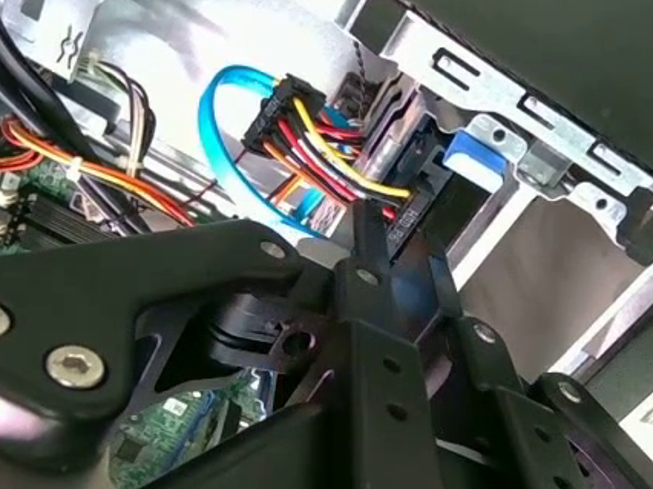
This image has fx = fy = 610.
Please determine how far apart point column 636, row 235 and point column 132, row 284 are. Use centimeters. Round it.
13 cm
Is point column 117, row 42 nearer the camera than point column 560, row 45 is?
no
How far into the scene is point column 270, row 183, counting from the camera? Use centimeters. Round it.
33 cm
depth of point column 132, row 284
Use centimeters. Round it.
9 cm
depth from camera for point column 209, row 356
Use centimeters. Round it.
11 cm
Depth estimate for point column 147, row 374, please. Use centimeters. Round it.
10 cm
